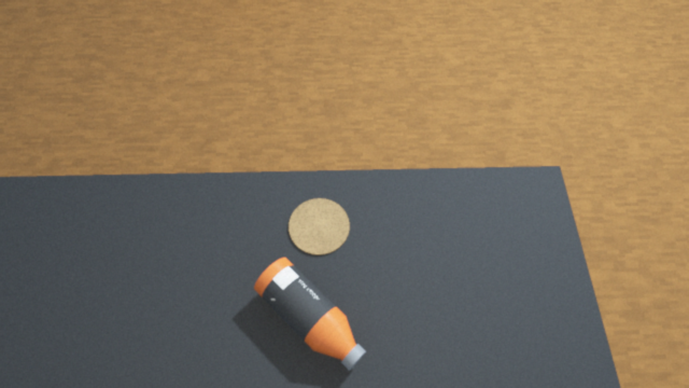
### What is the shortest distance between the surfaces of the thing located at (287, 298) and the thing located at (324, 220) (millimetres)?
34

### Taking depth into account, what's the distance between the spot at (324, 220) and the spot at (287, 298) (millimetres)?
143

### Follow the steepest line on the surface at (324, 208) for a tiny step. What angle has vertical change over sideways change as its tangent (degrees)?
0

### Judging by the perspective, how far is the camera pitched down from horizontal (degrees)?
63

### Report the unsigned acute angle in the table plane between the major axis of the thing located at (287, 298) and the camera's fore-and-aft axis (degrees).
48

